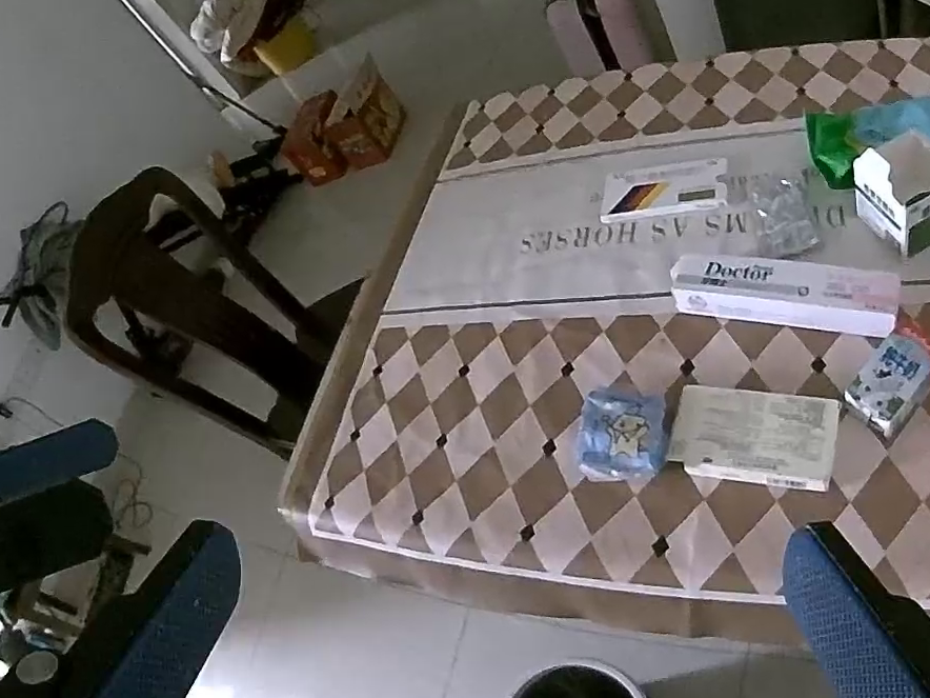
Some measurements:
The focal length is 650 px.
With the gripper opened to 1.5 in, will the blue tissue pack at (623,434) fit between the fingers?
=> No
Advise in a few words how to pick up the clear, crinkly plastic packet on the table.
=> Pinch it gently, without crushing it.
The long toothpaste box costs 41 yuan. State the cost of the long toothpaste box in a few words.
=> 41 yuan
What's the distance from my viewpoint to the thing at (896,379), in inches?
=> 17.5
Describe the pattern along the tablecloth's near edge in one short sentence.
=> It has brown and pale pink diamonds with small dark marks at some corners.
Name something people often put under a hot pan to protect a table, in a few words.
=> A trivet
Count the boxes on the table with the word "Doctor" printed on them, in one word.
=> One
